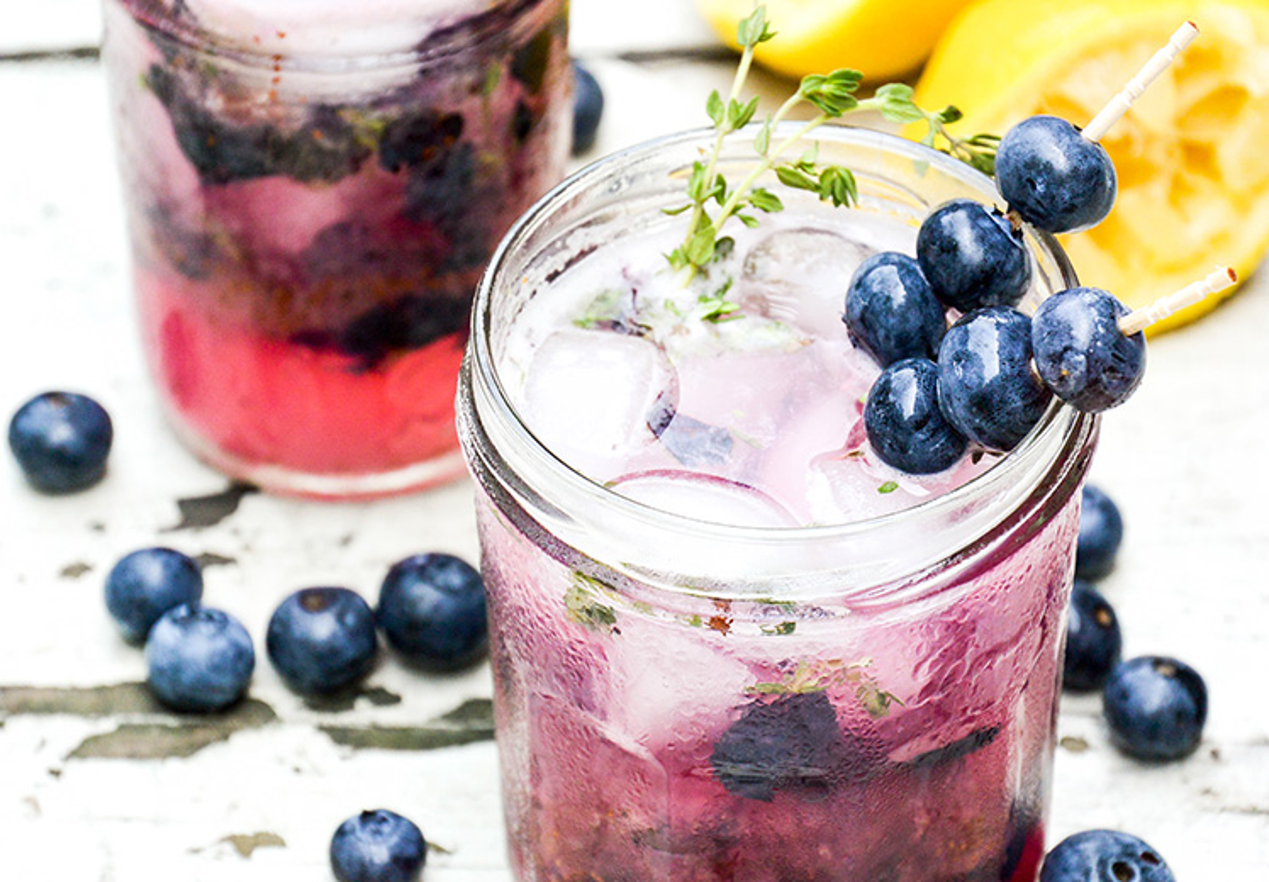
Q1. how long is the fresh blueberry at (991,379)
A1. About 1.6 cm

Q2. how long is the jar rim at (771,536)
A2. About 7.4 cm

